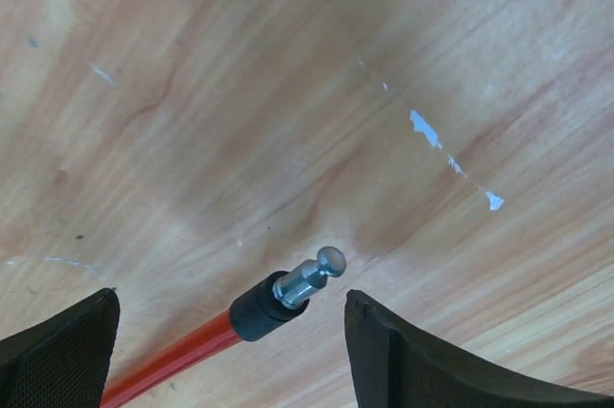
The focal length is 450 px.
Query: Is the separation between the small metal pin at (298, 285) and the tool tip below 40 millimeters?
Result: yep
